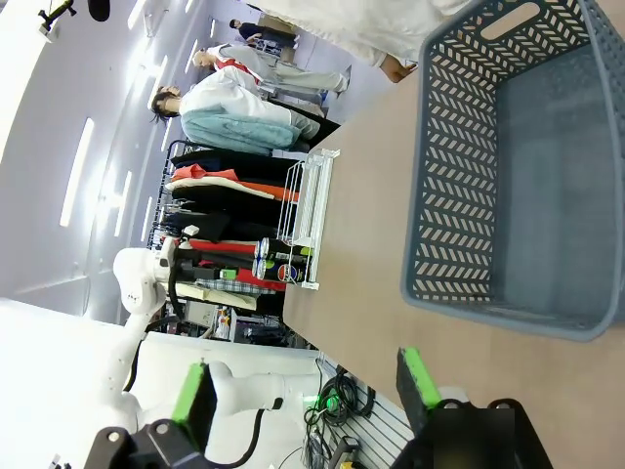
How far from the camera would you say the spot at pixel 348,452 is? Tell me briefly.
The camera is 68.8 cm from the spot at pixel 348,452.
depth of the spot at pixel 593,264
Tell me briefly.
Around 24.1 cm.
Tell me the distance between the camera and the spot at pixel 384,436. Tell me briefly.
Its depth is about 61.0 cm.
